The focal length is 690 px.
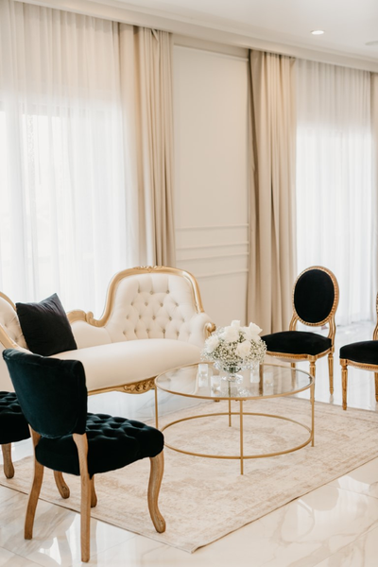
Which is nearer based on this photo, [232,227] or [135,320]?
[135,320]

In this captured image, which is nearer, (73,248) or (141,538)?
(141,538)

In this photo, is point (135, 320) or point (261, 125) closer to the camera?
point (135, 320)

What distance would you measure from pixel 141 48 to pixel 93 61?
52 centimetres

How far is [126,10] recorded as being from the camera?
5.80m

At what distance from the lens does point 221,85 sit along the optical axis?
6980mm

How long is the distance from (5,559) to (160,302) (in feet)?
9.62

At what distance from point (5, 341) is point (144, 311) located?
157cm

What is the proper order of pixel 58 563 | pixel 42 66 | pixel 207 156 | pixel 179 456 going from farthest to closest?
pixel 207 156 > pixel 42 66 > pixel 179 456 > pixel 58 563

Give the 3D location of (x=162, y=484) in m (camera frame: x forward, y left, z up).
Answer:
(3.77, 0.15, -1.10)

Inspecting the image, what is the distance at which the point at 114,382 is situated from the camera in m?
4.63

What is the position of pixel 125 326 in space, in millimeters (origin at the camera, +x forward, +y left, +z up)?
(5465, 504, -340)

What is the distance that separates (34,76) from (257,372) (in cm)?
290

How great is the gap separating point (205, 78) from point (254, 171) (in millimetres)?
1117

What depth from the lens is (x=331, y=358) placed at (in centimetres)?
561

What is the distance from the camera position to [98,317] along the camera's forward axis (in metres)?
5.88

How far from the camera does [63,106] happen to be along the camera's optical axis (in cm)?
559

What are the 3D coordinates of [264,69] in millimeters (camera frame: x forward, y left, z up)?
(7191, -781, 2226)

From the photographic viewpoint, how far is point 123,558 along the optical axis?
296 centimetres

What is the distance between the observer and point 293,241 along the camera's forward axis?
25.2 ft

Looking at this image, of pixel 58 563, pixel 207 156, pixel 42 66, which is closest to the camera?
pixel 58 563

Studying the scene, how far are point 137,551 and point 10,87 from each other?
3620mm

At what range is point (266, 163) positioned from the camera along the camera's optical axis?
7273 mm
